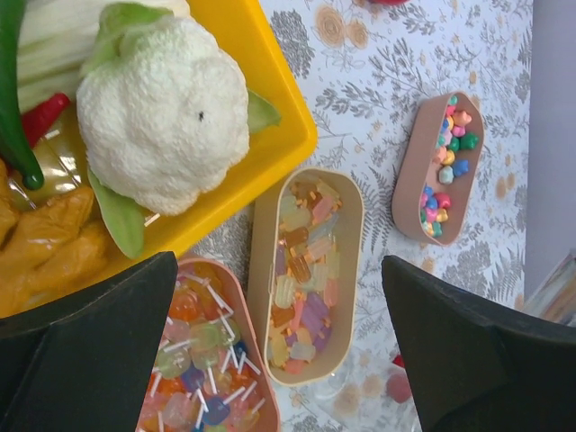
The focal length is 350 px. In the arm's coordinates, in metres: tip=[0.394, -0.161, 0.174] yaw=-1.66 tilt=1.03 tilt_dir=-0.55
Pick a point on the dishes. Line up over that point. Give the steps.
Dishes: at (261, 270)
Where the gripper would land: (193, 247)
Offset right in the picture ≈ 0.074 m
Offset up in the picture ≈ -0.024 m
Picture right, in the arm's axes = (cos(yaw), sin(yaw)) = (cos(-1.66), sin(-1.66)) = (-0.089, -0.996)
Picture up, in the arm's axes = (-sin(yaw), cos(yaw)) = (0.996, -0.089)
Move = offset right · picture right + offset up · picture up = 0.074 · (-0.089, -0.996) + (-0.024) · (0.996, -0.089) = (-0.030, -0.072) m
Goal = tip + move = (0.394, -0.161) + (-0.030, -0.072) = (0.364, -0.233) m
Distance to move = √((-0.030)² + (-0.072)²) = 0.078 m
Lined up before the move (within 0.02 m)? 0.078 ≥ 0.02, so no
